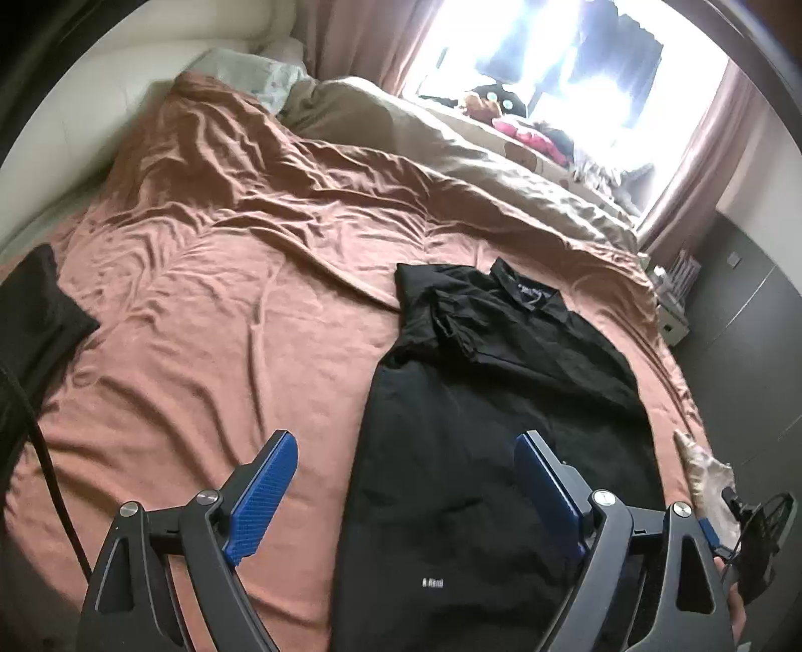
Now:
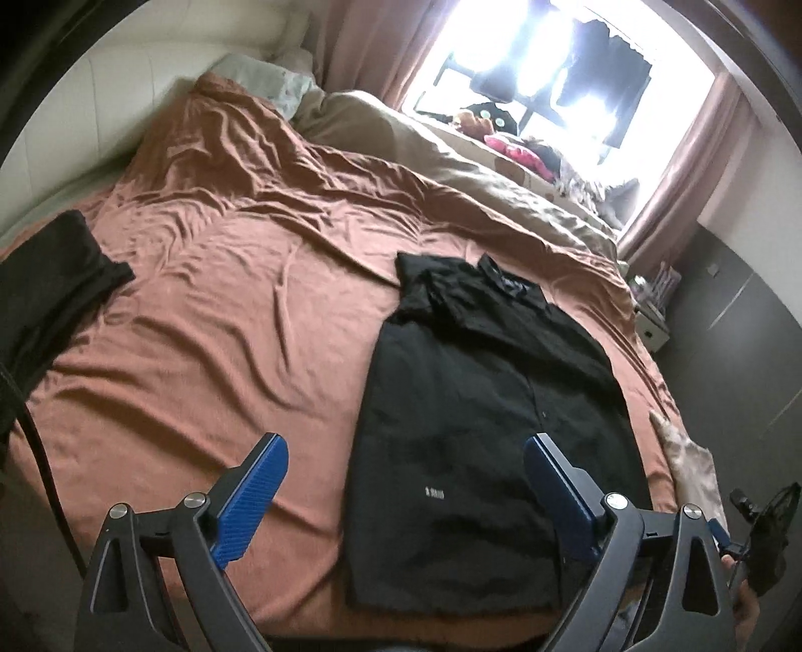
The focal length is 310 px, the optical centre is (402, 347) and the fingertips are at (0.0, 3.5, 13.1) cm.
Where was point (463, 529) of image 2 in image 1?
[463, 616]
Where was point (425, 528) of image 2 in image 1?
[421, 622]
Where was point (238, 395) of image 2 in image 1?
[208, 476]
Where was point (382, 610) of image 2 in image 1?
out of view
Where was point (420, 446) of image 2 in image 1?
[418, 529]
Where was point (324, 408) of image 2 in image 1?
[307, 486]
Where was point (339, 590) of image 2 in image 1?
out of view
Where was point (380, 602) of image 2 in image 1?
out of view
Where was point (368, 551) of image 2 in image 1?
[358, 645]
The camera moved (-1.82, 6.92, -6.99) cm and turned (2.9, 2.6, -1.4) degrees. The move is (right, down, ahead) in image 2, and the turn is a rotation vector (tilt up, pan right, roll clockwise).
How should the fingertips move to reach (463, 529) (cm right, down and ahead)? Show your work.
Same point in image 1: (463, 616)
Lens distortion: too large to triangulate
Depth ≈ 24.3 cm
Right of the camera ≈ 5.5 cm
Down from the camera ≈ 16.5 cm
From the fingertips = (right, down, depth) − fingertips = (5.5, 16.5, 24.3) − (0.0, 3.5, 13.1) = (5.5, 13.0, 11.2) cm
Between the fingers? no
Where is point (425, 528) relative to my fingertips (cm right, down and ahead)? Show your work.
Same point in image 1: (421, 622)
Lens distortion: too large to triangulate
Depth ≈ 23.3 cm
Right of the camera ≈ 1.9 cm
Down from the camera ≈ 15.5 cm
From the fingertips = (right, down, depth) − fingertips = (1.9, 15.5, 23.3) − (0.0, 3.5, 13.1) = (1.9, 12.0, 10.2) cm
Between the fingers? no
